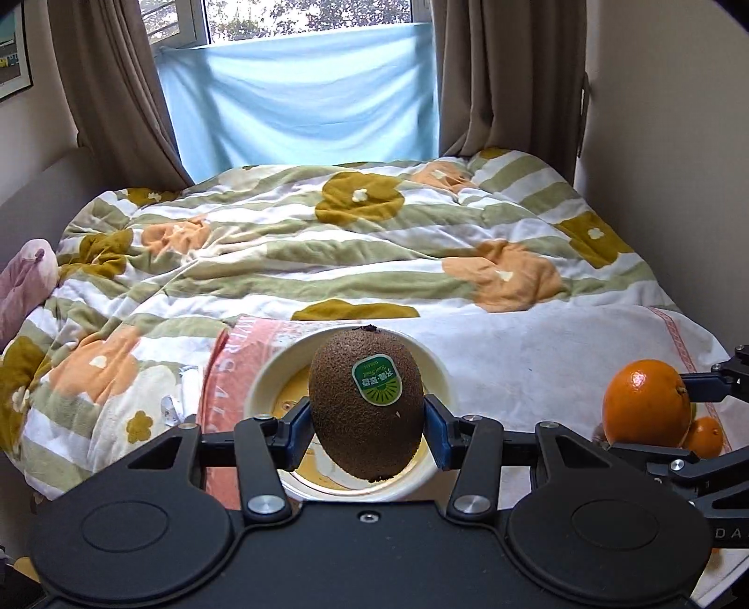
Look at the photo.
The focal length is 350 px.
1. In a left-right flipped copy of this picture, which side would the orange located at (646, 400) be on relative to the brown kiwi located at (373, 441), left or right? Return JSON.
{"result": "left"}
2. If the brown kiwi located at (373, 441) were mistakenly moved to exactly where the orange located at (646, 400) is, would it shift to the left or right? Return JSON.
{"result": "right"}
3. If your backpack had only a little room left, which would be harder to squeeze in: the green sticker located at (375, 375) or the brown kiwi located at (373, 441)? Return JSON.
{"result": "the brown kiwi"}
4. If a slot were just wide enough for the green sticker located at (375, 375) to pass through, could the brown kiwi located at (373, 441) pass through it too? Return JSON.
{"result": "no"}
